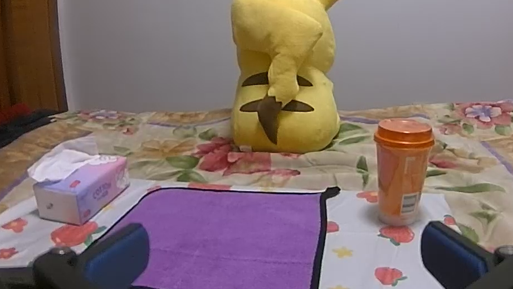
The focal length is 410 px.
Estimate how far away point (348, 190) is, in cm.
65.1
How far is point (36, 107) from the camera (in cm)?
175.3
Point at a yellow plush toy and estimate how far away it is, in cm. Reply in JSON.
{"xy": [283, 35], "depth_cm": 80.1}
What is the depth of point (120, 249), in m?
0.107
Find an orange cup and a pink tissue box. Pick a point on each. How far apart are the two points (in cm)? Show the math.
Orange cup: pixel (404, 141), depth ~ 49.8 cm
Pink tissue box: pixel (73, 200), depth ~ 52.1 cm
Offset in the image plane ~ 45.5 cm
Depth offset = 52.1 - 49.8 = 2.3 cm
Total distance = sqrt(offset in the image plane**2 + depth offset**2) = sqrt(45.5**2 + 2.3**2) = 45.6 cm
